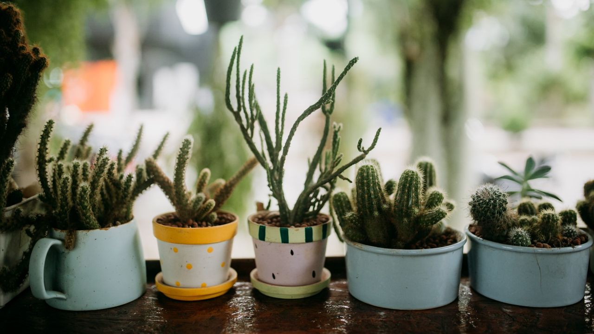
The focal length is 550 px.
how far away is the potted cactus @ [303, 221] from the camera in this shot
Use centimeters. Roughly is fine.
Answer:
61 centimeters
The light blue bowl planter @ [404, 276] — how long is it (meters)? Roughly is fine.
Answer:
0.11 meters
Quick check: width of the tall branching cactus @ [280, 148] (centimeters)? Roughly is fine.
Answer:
16 centimeters
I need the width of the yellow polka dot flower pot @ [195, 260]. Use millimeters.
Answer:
76 millimeters
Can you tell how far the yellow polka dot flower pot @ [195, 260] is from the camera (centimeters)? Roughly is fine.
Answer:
58 centimeters
